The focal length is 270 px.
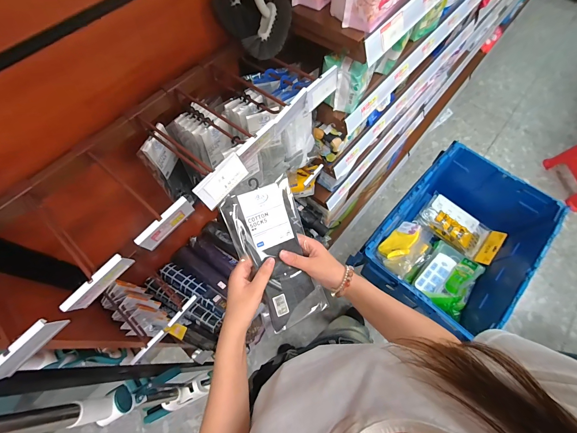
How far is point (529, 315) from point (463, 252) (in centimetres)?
79.2

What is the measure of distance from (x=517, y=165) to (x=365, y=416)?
2190mm

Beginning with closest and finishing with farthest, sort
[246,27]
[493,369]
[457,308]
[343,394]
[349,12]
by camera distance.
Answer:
[493,369]
[343,394]
[349,12]
[246,27]
[457,308]

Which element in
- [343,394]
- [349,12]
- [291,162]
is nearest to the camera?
[343,394]

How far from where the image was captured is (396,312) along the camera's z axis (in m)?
0.431

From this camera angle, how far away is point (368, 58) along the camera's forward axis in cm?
45.3

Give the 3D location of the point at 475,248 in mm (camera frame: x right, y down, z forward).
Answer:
(723, 122, 1061)

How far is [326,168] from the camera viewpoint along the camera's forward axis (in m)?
0.759

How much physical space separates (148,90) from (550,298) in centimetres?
206.9

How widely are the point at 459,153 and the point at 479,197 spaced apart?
8.01 inches

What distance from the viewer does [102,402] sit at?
1.427 feet

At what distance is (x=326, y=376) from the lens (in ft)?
1.096

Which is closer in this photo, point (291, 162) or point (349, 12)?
point (349, 12)

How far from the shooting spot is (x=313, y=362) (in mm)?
374

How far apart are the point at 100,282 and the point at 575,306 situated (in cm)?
214.8

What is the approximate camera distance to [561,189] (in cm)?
172.6

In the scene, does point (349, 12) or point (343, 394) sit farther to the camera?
point (349, 12)

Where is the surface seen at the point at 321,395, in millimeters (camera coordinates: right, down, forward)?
(37, 201, 308)

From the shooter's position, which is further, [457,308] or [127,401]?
[457,308]

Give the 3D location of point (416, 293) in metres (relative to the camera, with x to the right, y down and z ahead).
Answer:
(0.369, 0.221, 0.791)

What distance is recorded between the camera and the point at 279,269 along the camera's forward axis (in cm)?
43.9

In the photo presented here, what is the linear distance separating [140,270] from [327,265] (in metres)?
0.685

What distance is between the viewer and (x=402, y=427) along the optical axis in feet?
0.760
